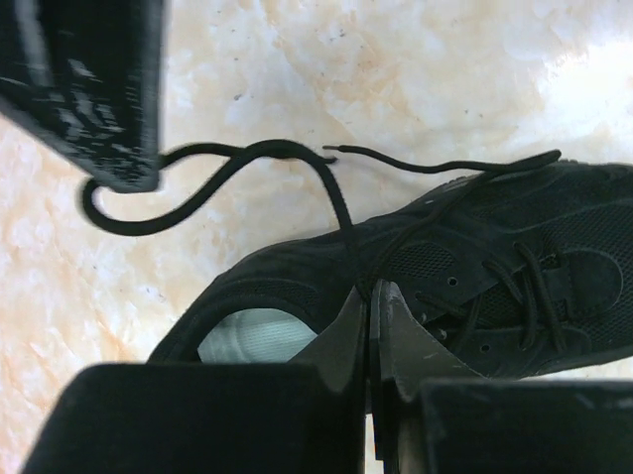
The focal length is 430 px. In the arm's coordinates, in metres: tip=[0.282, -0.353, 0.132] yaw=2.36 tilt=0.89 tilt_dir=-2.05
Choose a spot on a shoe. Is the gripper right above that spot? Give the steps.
Shoe: at (593, 269)
Spot straight below the gripper: (442, 265)
Gap right in the picture: about 0.074 m
Gap up in the picture: about 0.007 m
Picture right, in the arm's axes = (cos(yaw), sin(yaw)) = (cos(2.36), sin(2.36)) = (-0.710, 0.704)
Picture up, in the arm's axes = (-sin(yaw), cos(yaw)) = (-0.704, -0.710)
Move = gap right * picture right + gap up * picture up = 0.074 * (-0.710, 0.704) + 0.007 * (-0.704, -0.710) = (-0.057, 0.047) m
Goal = tip + move = (0.282, -0.353) + (-0.057, 0.047) = (0.225, -0.306) m
Length of the move = sqrt((-0.057)^2 + 0.047^2) = 0.074 m
Lined up (within 0.02 m)? 0.074 >= 0.02, so no
